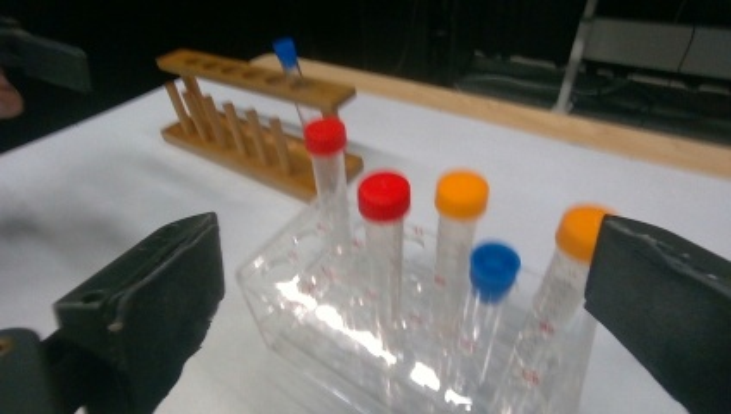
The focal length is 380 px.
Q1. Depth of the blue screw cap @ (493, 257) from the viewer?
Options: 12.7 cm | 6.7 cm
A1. 12.7 cm

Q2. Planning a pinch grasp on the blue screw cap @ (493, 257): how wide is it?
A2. 1.4 cm.

